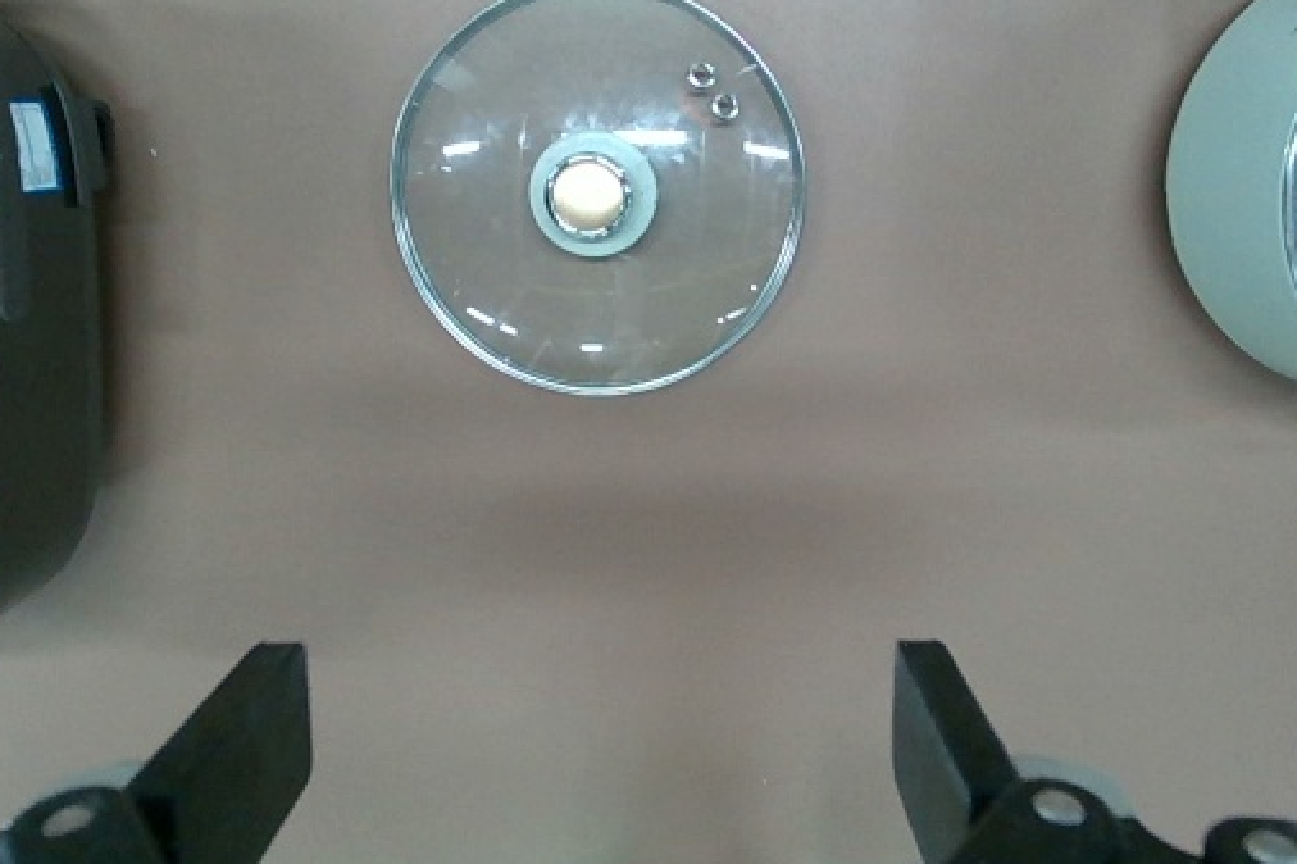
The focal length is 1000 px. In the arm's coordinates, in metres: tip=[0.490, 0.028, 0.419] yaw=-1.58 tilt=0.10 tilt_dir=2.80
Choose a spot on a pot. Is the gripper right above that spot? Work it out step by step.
Pot: at (1244, 216)
Where the gripper would land: (674, 260)
Error right in the picture ≈ 0.280 m
Error up in the picture ≈ 0.034 m
Picture right, in the arm's axes = (cos(yaw), sin(yaw)) = (cos(-1.58), sin(-1.58)) = (-0.009, -1.000)
Picture up, in the arm's axes = (-sin(yaw), cos(yaw)) = (1.000, -0.009)
Move = error right · picture right + error up · picture up = 0.280 · (-0.009, -1.000) + 0.034 · (1.000, -0.009) = (0.031, -0.280) m
Target = tip + move = (0.490, 0.028) + (0.031, -0.280) = (0.521, -0.252) m
Length of the move = √(0.031² + (-0.280)²) = 0.282 m
Lined up (within 0.02 m)? 0.282 ≥ 0.02, so no
